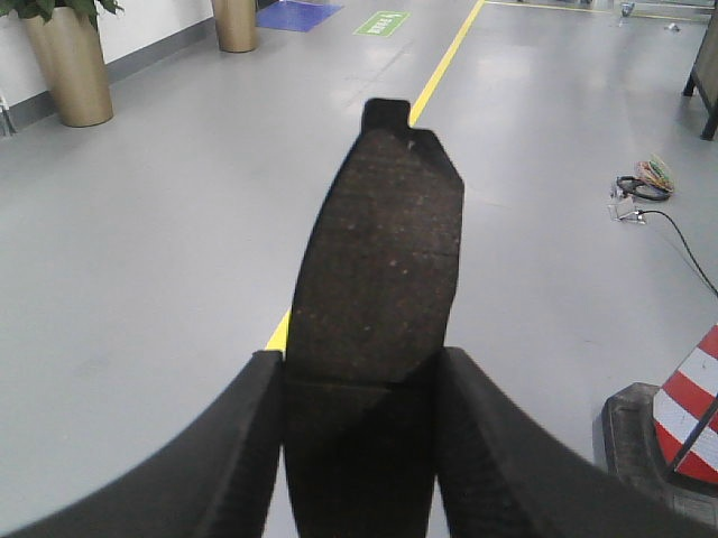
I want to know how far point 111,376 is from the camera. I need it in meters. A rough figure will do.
1.40 m.
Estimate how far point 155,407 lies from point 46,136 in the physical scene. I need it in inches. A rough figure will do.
70 in.
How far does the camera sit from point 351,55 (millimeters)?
3624 mm.
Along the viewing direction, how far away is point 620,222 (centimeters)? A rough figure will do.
204 cm.
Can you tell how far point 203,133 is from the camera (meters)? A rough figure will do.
2.60 m.
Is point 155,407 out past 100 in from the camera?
No.
